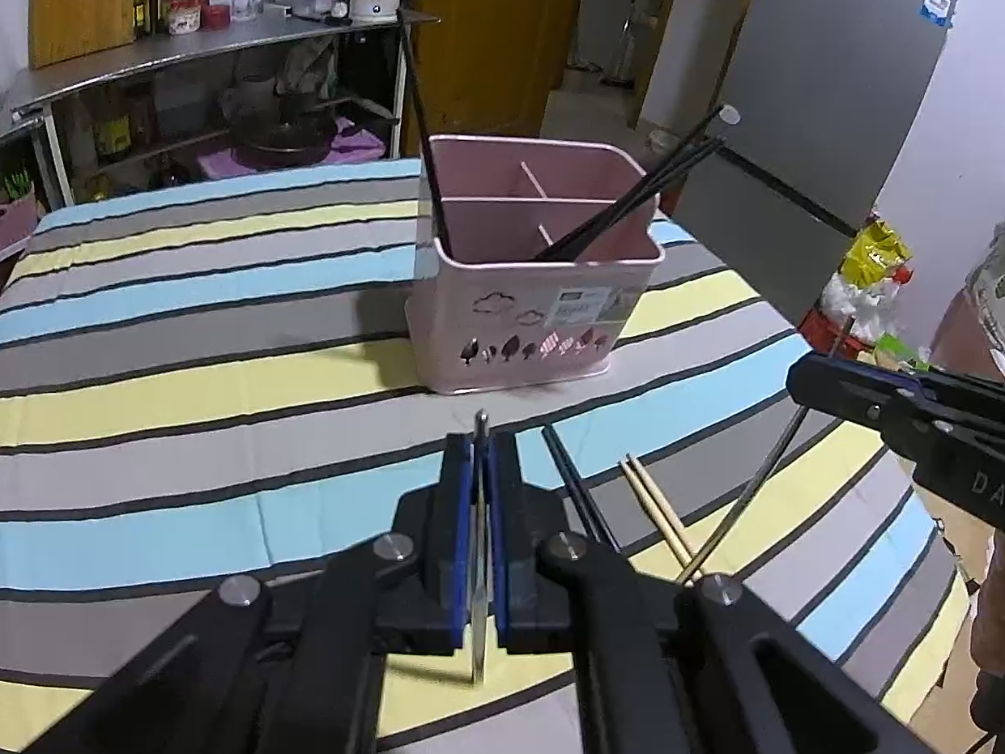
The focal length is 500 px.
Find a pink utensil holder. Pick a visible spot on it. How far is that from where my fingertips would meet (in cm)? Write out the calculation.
Where the fingertips would meet: at (475, 449), depth: about 13.1 cm
Pink utensil holder: at (533, 290), depth: about 28.7 cm
Ahead = object depth - fingertip depth = 28.7 - 13.1 = 15.6 cm
Right of the fingertips: about 3.3 cm
Down from the fingertips: about -5.1 cm
Distance = sqrt(ahead^2 + right^2 + down^2) = sqrt(15.6^2 + 3.3^2 + (-5.1)^2) = 16.7 cm
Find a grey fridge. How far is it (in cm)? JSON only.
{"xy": [832, 71], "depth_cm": 82.9}
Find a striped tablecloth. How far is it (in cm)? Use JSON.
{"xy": [160, 411], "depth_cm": 27.5}
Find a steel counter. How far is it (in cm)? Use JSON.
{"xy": [201, 47], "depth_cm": 91.3}
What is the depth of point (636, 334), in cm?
40.4
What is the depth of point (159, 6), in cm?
99.3
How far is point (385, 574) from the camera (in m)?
0.073
